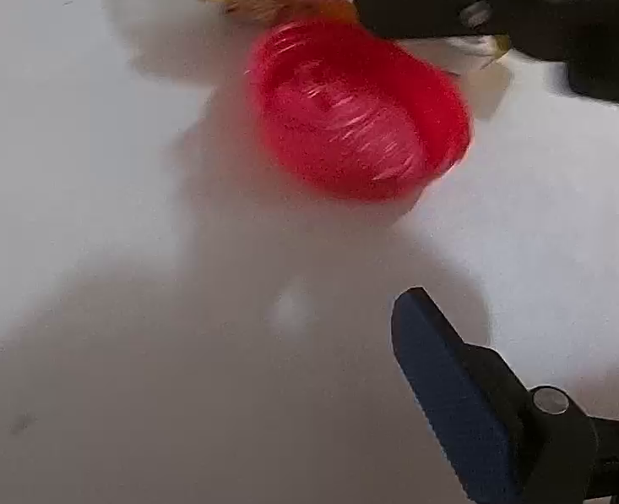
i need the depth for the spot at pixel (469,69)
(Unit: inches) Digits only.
9.3

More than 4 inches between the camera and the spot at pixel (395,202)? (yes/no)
yes

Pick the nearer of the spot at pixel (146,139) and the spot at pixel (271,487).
spot at pixel (271,487)

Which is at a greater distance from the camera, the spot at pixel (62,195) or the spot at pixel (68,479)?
spot at pixel (62,195)

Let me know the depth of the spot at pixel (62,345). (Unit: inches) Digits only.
5.0

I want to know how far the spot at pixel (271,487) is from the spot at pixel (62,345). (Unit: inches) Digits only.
2.6

